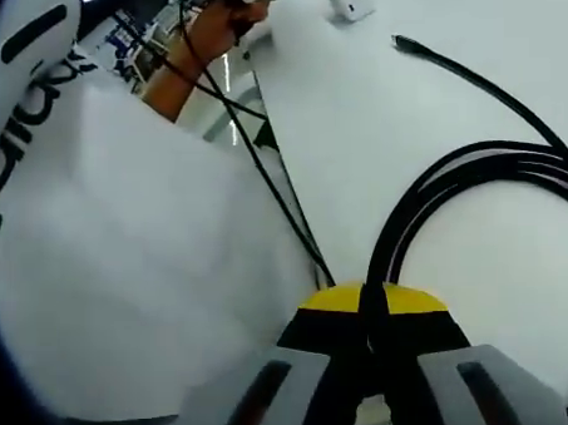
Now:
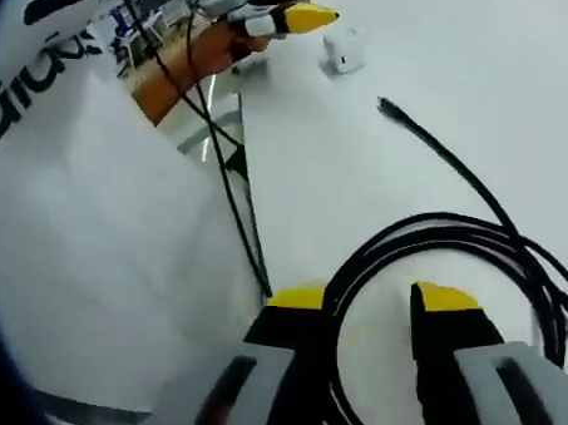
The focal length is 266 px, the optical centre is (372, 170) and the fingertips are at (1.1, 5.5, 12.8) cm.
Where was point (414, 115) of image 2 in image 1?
[434, 47]
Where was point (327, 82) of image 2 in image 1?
[339, 33]
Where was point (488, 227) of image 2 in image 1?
[538, 150]
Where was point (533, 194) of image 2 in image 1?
out of view
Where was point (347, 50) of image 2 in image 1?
out of view
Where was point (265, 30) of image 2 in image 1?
out of view
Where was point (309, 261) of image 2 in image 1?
[355, 221]
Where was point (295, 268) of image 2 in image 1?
[343, 232]
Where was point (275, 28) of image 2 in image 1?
out of view
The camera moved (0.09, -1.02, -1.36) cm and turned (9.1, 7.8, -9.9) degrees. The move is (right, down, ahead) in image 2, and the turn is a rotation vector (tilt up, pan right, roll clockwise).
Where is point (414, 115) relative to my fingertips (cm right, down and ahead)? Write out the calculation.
In image 1: (434, 47)
Lens distortion: too large to triangulate
Depth by eye ~ 21.8 cm
Right of the camera ~ 3.5 cm
Down from the camera ~ -4.7 cm
Offset = (right, down, depth) - fingertips = (3.5, -4.7, 21.8) - (1.1, 5.5, 12.8) = (2.4, -10.2, 9.0) cm
Is that point where the fingertips would close? no
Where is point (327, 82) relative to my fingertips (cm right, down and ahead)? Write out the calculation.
In image 1: (339, 33)
Lens distortion: too large to triangulate
Depth by eye ~ 26.6 cm
Right of the camera ~ -4.7 cm
Down from the camera ~ -9.3 cm
Offset = (right, down, depth) - fingertips = (-4.7, -9.3, 26.6) - (1.1, 5.5, 12.8) = (-5.8, -14.8, 13.8) cm
Is that point where the fingertips would close? no
